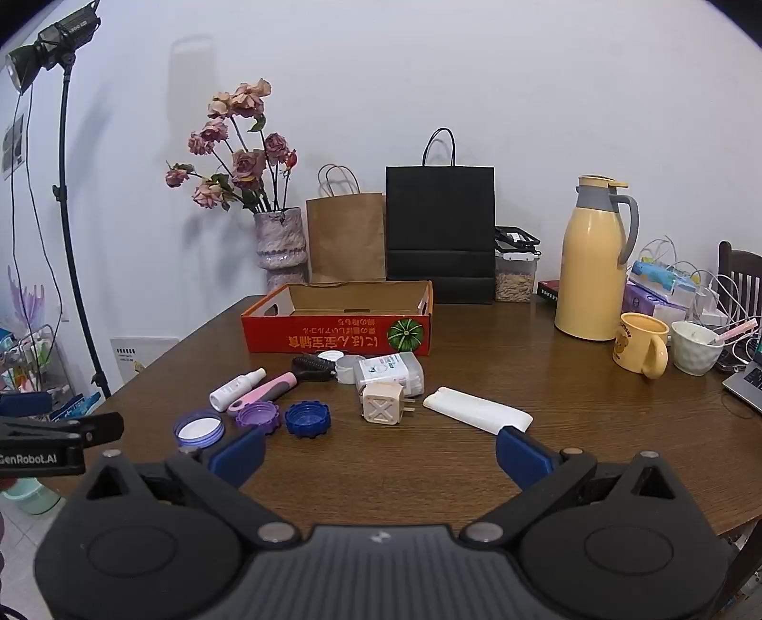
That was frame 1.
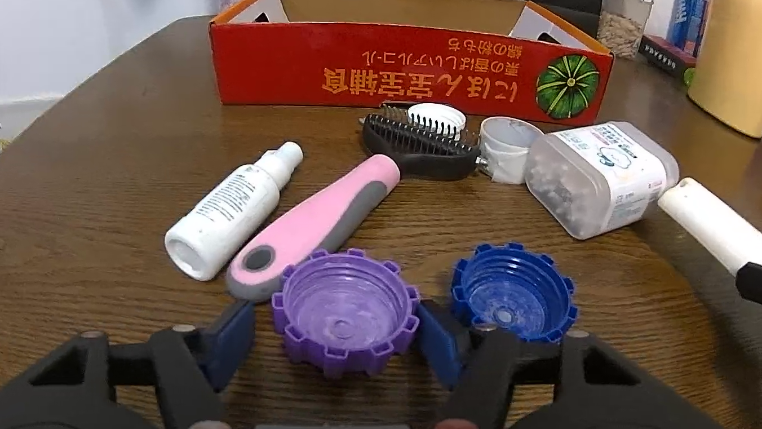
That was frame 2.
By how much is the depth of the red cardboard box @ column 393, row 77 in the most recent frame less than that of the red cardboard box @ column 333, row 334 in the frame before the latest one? 26.9 centimeters.
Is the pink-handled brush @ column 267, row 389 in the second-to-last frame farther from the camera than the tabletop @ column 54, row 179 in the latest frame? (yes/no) Yes.
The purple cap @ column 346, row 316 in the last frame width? 5.0 centimeters.
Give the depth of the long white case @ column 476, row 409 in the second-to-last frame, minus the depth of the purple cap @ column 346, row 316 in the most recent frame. 25.1 centimeters.
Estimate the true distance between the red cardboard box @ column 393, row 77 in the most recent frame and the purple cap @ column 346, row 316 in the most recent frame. 21.3 centimeters.
